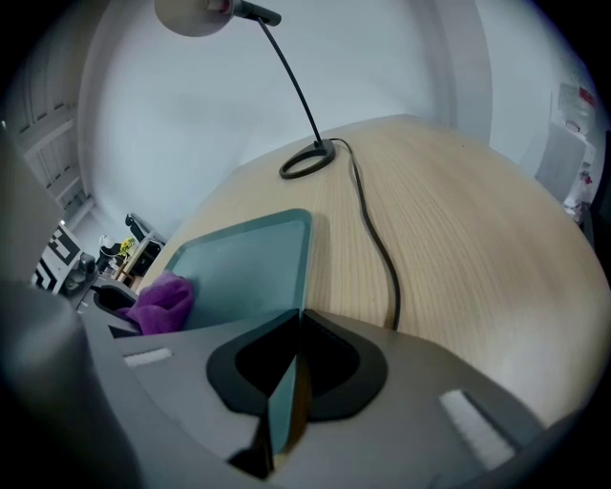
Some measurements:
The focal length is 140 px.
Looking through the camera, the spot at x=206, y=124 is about 0.56 meters away.
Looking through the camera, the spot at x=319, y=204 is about 0.20 meters away.
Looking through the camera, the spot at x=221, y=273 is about 0.18 meters away.
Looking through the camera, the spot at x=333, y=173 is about 0.25 meters away.
